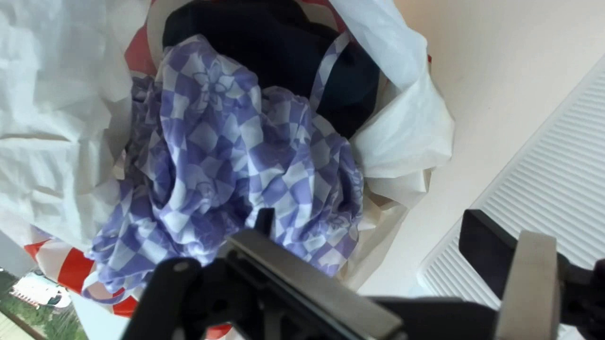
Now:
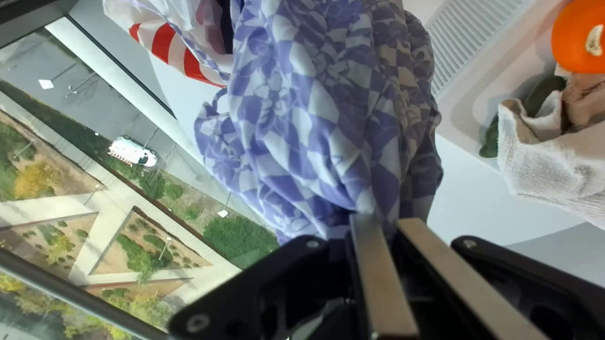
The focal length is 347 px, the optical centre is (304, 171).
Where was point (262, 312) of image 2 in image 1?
on the gripper
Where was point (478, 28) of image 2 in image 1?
hidden
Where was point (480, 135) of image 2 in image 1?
out of view
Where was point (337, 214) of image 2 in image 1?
moved
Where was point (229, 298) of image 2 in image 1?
on the gripper
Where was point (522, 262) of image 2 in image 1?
on the gripper
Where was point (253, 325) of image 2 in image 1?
on the gripper
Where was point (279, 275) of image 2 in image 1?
on the gripper
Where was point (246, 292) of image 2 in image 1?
on the gripper
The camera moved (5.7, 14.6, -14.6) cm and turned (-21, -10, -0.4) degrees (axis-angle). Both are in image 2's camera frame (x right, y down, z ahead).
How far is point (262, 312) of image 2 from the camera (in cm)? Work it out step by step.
Match in image 1: it moves with the camera, so can't triangulate
Depth by eye ~ 9.0 cm
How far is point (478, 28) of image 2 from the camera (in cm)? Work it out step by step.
Match in image 1: hidden, so can't triangulate
Depth by eye ~ 39.8 cm
